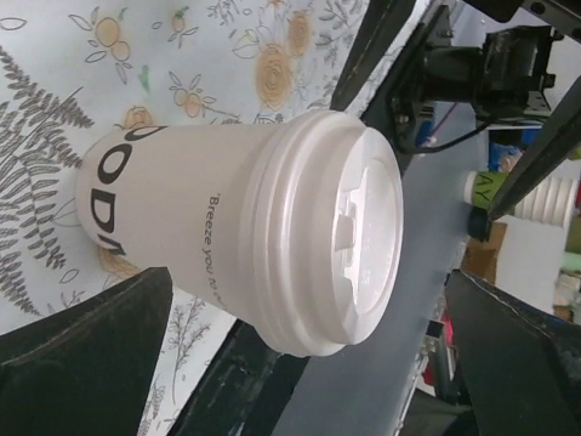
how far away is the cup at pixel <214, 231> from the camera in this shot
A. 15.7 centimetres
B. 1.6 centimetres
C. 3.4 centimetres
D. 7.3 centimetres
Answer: A
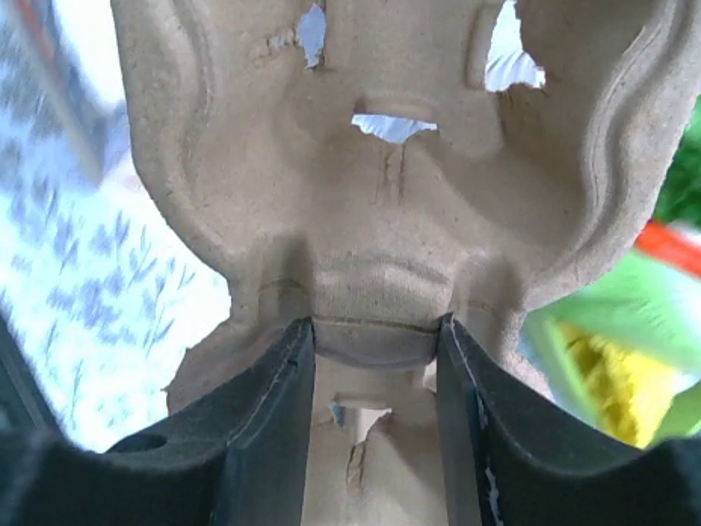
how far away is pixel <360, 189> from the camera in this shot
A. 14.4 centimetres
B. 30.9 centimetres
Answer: A
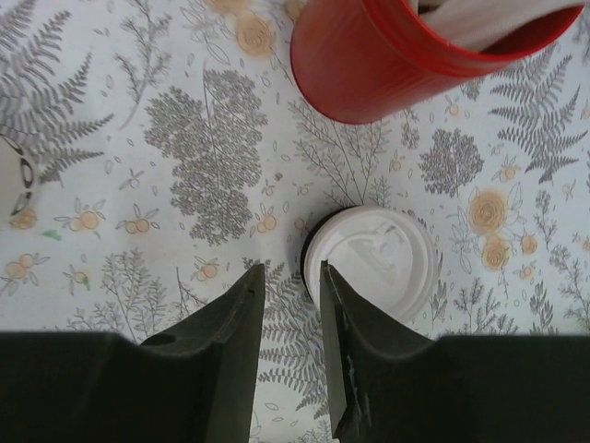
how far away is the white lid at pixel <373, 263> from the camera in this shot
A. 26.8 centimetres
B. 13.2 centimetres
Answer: A
